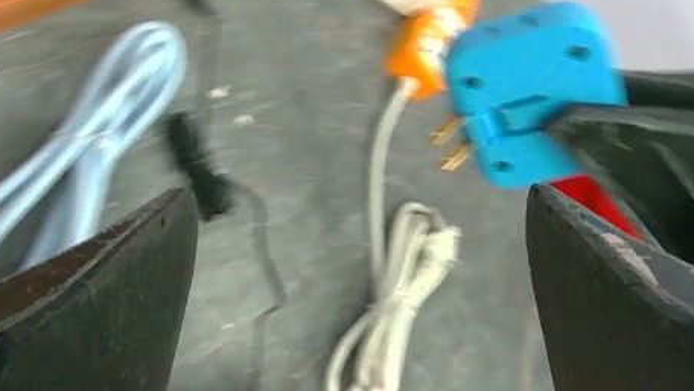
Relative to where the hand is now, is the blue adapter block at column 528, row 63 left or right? right
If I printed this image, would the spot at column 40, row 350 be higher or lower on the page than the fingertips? lower
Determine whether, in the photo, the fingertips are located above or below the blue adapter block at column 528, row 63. below
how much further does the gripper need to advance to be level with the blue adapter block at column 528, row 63 0.071 metres
